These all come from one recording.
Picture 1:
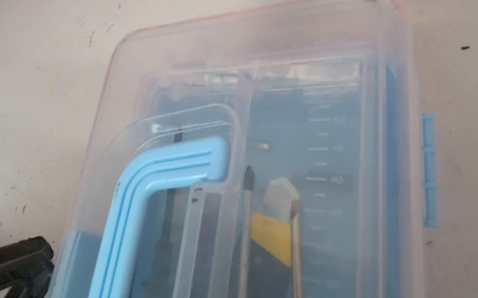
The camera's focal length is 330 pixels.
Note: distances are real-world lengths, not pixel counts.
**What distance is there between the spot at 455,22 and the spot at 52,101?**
about 39.3 cm

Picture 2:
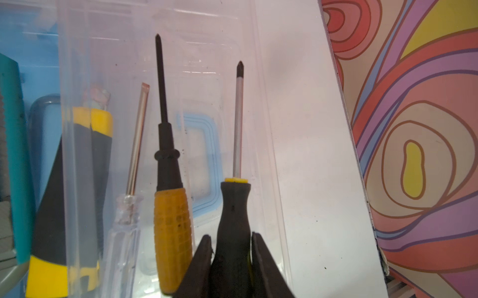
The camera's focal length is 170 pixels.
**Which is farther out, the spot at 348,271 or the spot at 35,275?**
the spot at 348,271

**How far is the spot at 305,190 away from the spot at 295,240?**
about 7.6 cm

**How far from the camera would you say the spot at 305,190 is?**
about 27.7 cm

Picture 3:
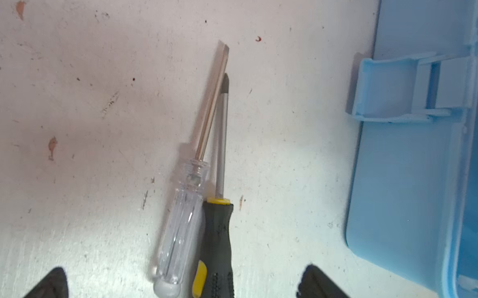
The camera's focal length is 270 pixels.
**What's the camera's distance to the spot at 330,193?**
about 24.9 cm

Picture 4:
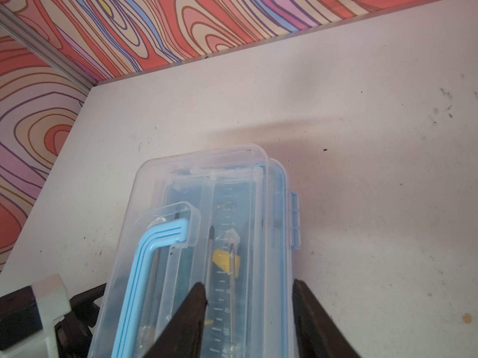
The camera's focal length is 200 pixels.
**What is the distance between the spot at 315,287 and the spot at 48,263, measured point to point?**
about 51.1 cm

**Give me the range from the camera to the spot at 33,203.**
about 56.9 cm

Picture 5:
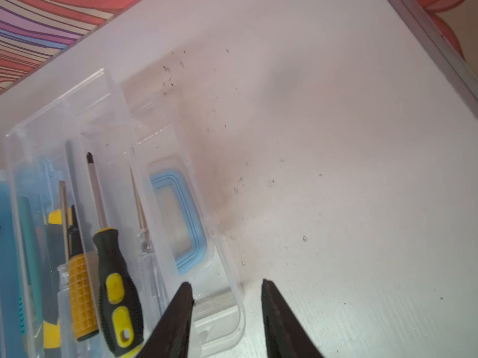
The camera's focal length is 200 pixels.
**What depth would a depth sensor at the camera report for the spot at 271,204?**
about 25.3 cm

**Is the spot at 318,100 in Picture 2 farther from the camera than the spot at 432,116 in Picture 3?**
yes

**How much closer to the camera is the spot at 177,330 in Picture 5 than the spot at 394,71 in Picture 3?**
17.6 cm

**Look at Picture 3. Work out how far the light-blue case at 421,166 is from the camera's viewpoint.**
about 22.2 cm

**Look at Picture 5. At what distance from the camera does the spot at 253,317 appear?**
about 23.5 cm

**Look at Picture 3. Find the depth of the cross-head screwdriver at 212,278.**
about 16.1 cm

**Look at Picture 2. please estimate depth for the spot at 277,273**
about 6.5 cm

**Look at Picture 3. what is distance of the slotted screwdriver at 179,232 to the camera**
about 15.6 cm

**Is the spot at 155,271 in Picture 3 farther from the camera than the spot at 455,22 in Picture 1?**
no

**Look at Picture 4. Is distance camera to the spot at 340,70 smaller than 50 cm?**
yes

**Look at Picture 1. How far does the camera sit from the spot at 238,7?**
about 32.2 cm

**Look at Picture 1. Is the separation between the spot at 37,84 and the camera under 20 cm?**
no

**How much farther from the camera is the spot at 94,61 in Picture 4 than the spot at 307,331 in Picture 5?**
36.7 cm

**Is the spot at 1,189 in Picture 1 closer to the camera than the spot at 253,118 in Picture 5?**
no

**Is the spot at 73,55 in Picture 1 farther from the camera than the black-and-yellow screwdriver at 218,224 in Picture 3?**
yes

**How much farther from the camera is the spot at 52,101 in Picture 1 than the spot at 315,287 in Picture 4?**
15.1 cm

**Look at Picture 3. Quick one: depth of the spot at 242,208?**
about 19.5 cm

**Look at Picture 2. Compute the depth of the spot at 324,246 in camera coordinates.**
about 27.6 cm

